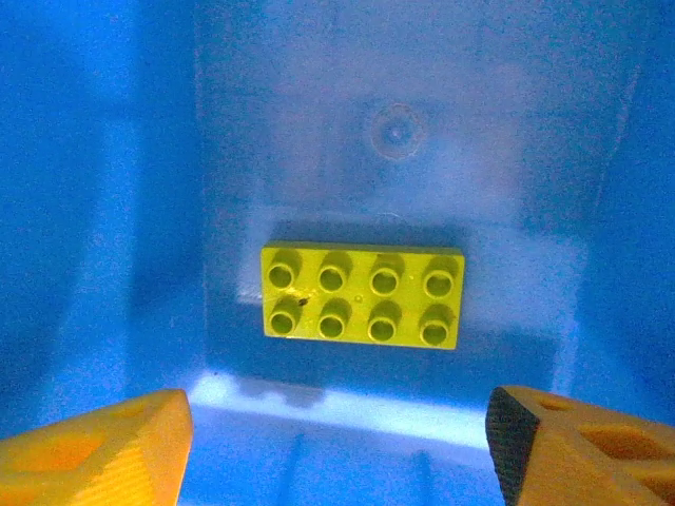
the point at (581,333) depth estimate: 12.9 cm
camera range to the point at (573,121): 11.9 cm
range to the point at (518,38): 11.5 cm
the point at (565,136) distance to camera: 12.0 cm
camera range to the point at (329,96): 12.6 cm
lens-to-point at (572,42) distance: 11.3 cm
